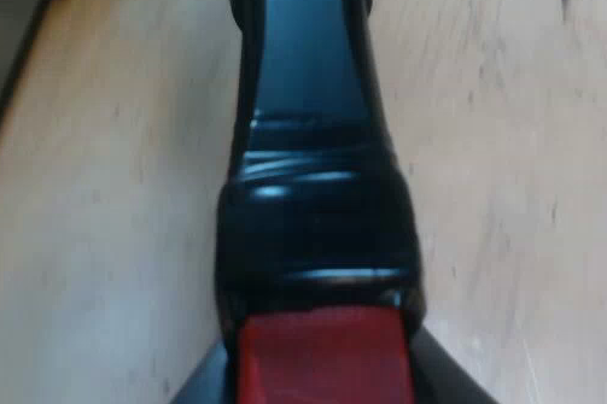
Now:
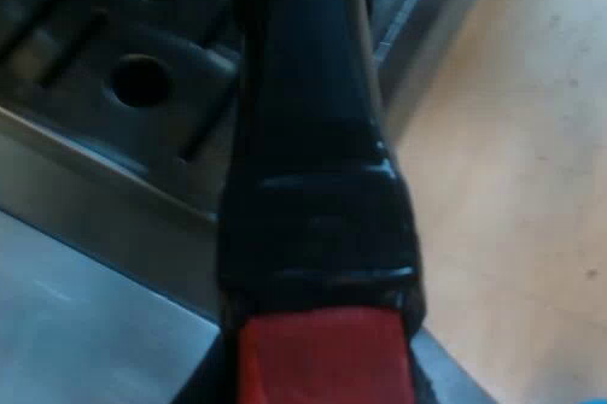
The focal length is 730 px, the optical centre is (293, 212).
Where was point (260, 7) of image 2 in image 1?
moved
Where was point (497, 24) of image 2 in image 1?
[56, 118]
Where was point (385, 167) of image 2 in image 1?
moved
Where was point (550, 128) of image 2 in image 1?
[120, 226]
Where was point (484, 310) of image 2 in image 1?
out of view
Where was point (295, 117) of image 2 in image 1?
moved
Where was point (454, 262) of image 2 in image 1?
out of view
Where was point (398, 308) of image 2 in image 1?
on the gripper
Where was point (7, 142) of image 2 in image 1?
out of view
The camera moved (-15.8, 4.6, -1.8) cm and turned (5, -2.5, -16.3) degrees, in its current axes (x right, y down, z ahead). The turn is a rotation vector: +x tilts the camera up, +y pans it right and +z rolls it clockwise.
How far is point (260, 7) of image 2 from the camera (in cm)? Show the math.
In image 1: it moved, so can't triangulate
Estimated depth: about 11.7 cm
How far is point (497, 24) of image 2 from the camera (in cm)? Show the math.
In image 1: (56, 118)
Lens distortion: small
With the camera's turn undone = (56, 118) rotated by (-5, 2.5, 16.3) degrees = (119, 125)
Parallax in x = 119 - 497 = -378 px
Pixels from centre = 119 - 293 = -174 px
Depth = (focal length * move right - pixels from centre * move ahead) / parallax = (730 * (-15.8) - (-174) * (-1.8)) / (-378) = (-11534 - 313.2) / (-378) = -11847.2 / (-378) = 31.3 cm
